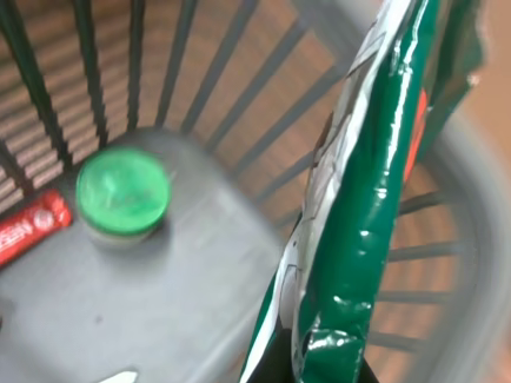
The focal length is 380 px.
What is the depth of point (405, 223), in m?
0.283
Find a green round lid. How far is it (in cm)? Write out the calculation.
Position in the image: (123, 180)
Edges: (123, 149), (123, 233)
Span in the image = 233 - 149 = 84 px
True span ≈ 6.4 cm
Depth = focal length × true span / span in the image = 380 × 6.4 / 84 = 29.0 cm
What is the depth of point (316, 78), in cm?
25.1
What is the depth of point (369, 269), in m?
0.065
